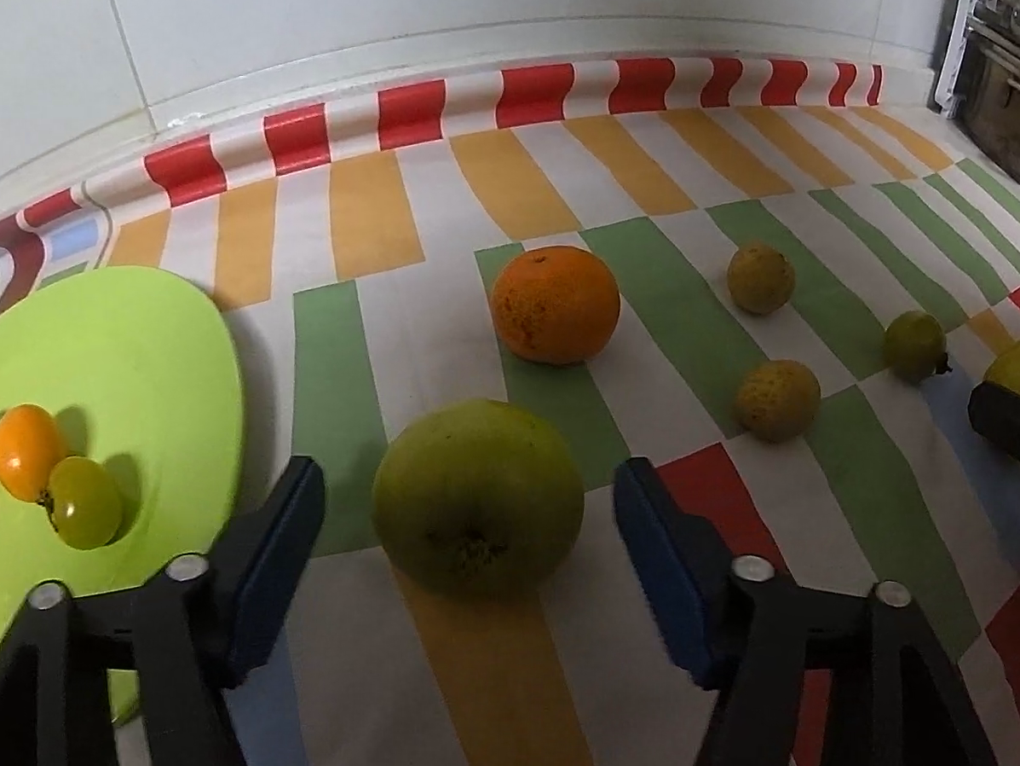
I need the large green fruit at column 476, row 502 at the lime-green plate at column 126, row 352. Do I move it left or right in the picture? Return JSON.
=> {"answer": "left"}
is a 3 centimetres opening between the fingers too small for the large green fruit at column 476, row 502? Return JSON.
=> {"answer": true}
vertically in the picture, does the large green fruit at column 476, row 502 go down or up to reach the smooth orange at column 552, row 302? Return JSON.
=> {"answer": "up"}
Is the measured width of the smooth orange at column 552, row 302 below 2 centimetres? Return JSON.
=> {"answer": false}
In the picture, would the lime-green plate at column 126, row 352 be moved right or left to get to the smooth orange at column 552, row 302? Return JSON.
=> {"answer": "right"}
